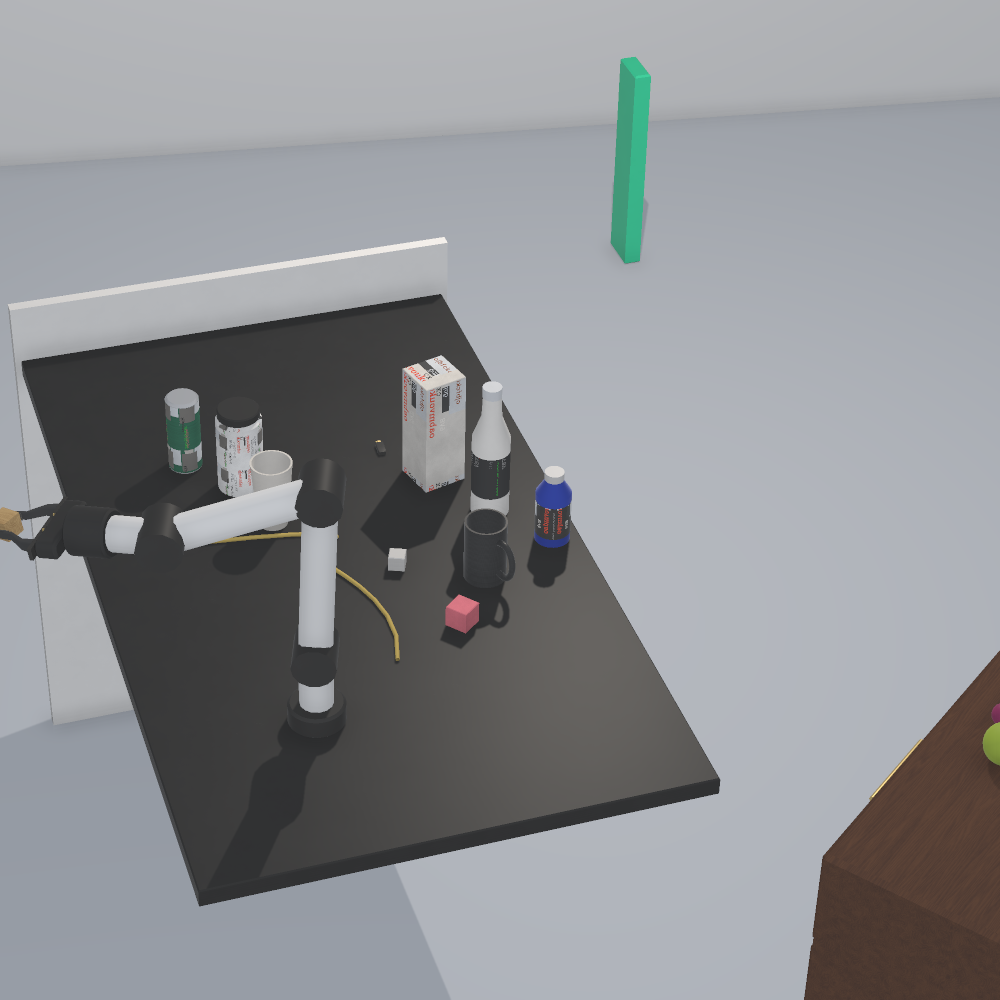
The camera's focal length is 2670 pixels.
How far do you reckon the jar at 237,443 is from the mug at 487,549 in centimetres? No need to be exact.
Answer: around 44 cm
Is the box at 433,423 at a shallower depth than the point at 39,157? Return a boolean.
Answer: true
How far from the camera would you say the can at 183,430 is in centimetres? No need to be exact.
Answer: around 418 cm
